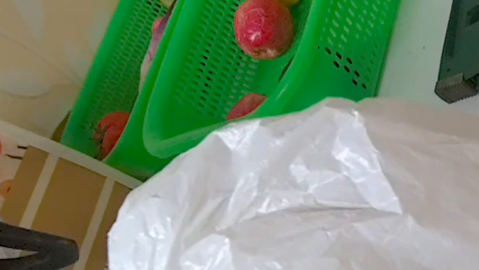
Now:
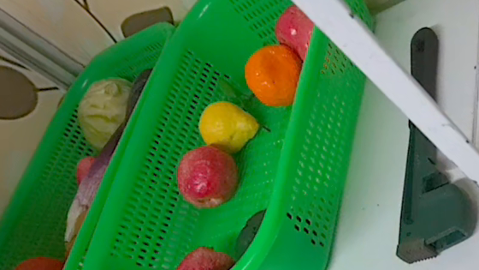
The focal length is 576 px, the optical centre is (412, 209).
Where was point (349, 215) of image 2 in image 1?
[394, 60]
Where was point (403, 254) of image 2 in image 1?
[442, 91]
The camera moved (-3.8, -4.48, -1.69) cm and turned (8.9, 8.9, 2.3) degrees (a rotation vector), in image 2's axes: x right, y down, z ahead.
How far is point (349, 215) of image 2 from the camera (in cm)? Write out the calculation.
In image 1: (394, 60)
Lens distortion: small, but non-square pixels can throw off triangulation
Depth by eye ≈ 50.4 cm
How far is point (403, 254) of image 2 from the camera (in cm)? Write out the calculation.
In image 1: (442, 91)
Lens distortion: small, but non-square pixels can throw off triangulation
Depth by eye ≈ 42.8 cm
